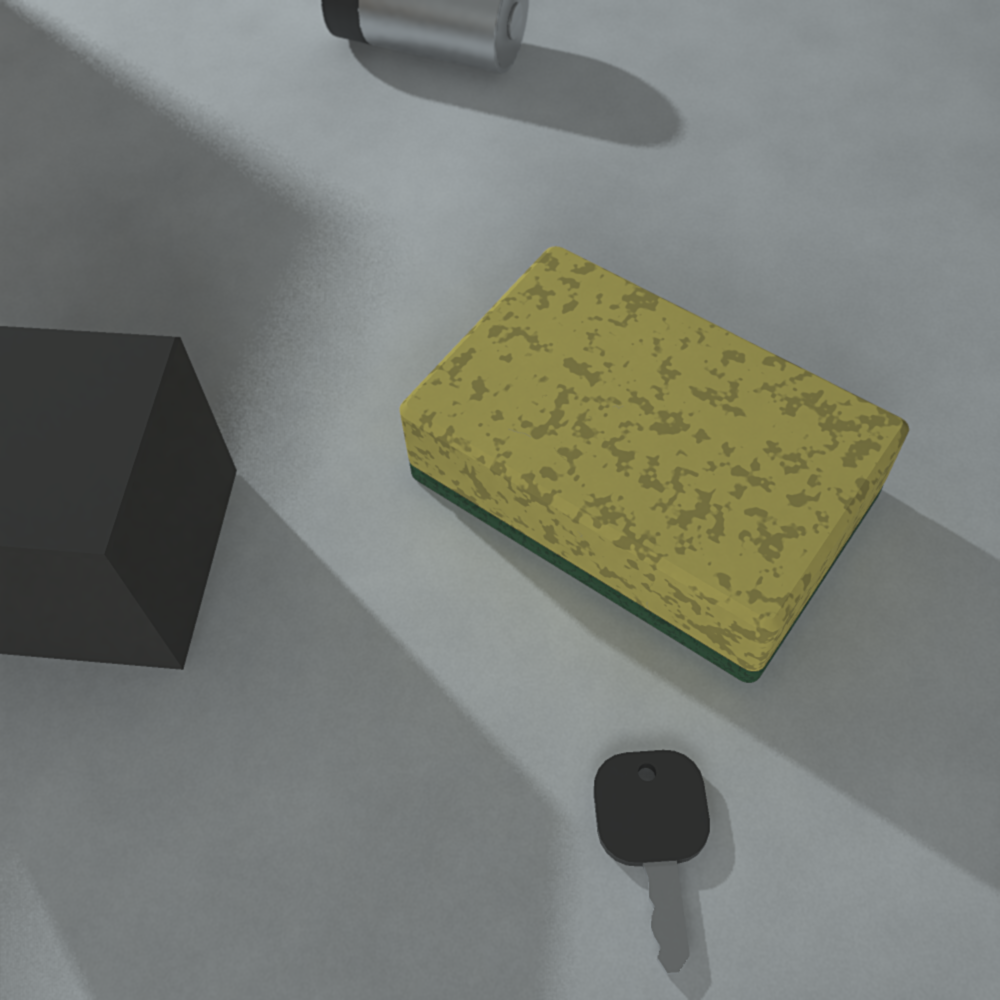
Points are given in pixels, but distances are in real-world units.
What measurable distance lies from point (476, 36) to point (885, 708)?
0.780 ft

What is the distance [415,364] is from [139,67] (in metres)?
0.165

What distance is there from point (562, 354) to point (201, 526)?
0.097 metres

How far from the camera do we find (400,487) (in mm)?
296

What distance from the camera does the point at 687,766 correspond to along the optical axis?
0.252 metres

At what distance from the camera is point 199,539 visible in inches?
10.84

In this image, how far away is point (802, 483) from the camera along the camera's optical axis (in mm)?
257

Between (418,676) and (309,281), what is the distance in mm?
130

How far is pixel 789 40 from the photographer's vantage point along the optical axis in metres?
0.385

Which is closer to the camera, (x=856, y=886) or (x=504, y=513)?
(x=856, y=886)

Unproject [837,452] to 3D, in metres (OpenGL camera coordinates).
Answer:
(0.077, 0.011, -0.261)

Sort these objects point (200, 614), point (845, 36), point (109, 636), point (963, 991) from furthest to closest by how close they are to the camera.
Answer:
point (845, 36) > point (200, 614) > point (109, 636) > point (963, 991)

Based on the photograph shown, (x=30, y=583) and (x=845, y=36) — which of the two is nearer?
(x=30, y=583)

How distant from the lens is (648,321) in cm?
28.3

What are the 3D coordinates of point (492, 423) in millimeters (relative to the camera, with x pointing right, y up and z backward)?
(-2, 18, -268)

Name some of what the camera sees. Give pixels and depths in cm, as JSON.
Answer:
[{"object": "sponge", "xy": [652, 456], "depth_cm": 26.2}]

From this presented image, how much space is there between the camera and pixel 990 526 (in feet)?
0.933

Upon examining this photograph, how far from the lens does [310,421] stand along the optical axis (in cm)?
30.9
